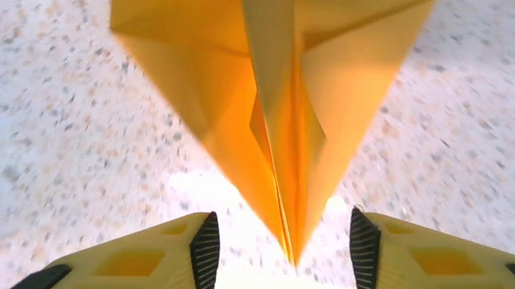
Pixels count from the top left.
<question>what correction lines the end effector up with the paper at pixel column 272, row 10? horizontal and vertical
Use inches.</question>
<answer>0.1 inches to the left; 2.1 inches up</answer>
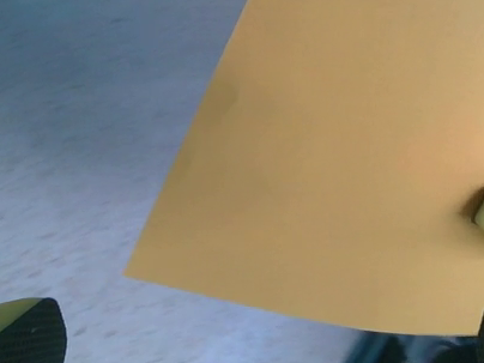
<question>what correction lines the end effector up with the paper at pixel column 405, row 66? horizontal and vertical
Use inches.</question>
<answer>1.5 inches to the right; 1.3 inches up</answer>
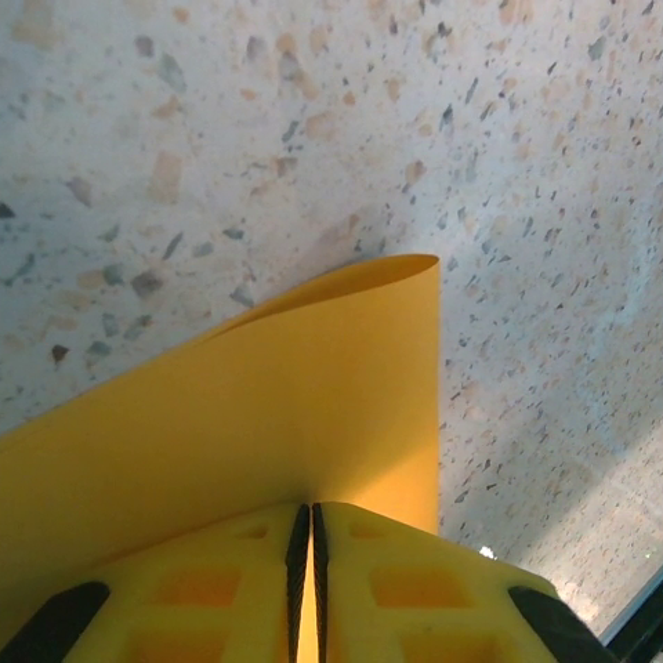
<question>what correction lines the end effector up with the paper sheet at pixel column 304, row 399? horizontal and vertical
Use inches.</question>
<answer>0.0 inches to the left; 1.1 inches up</answer>
